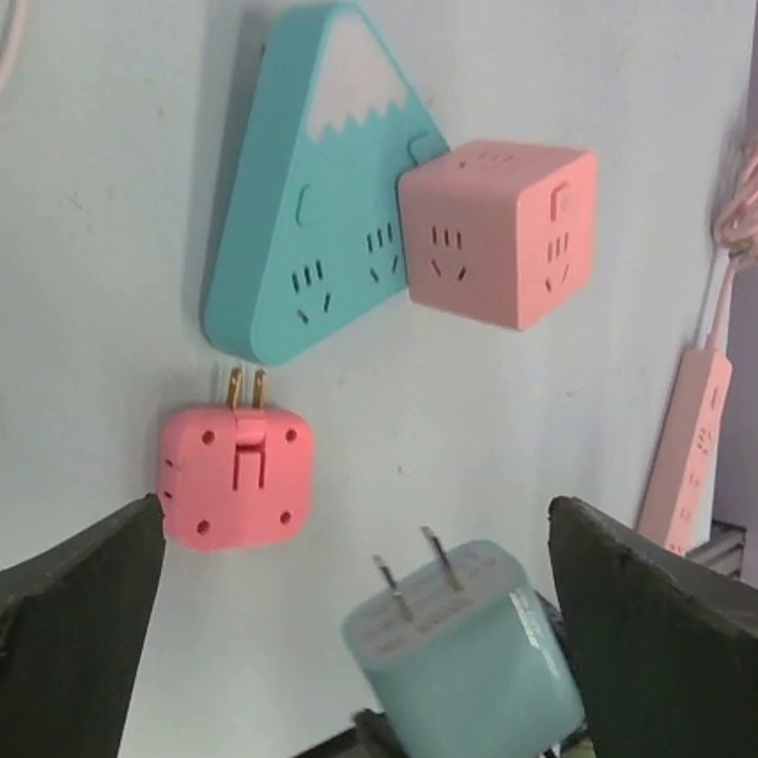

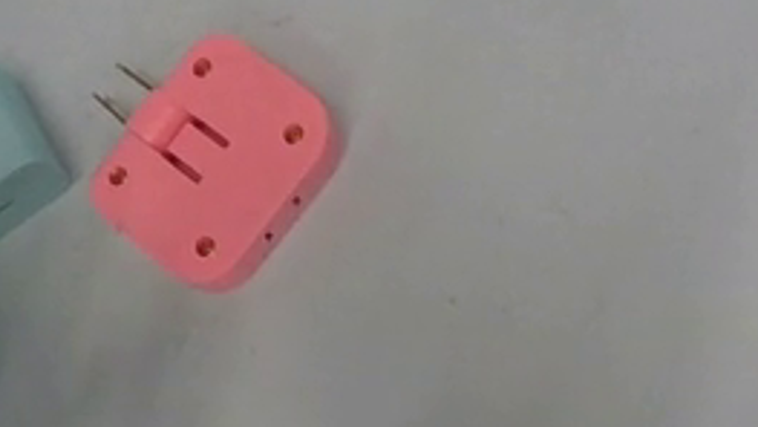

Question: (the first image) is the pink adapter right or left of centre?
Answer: right

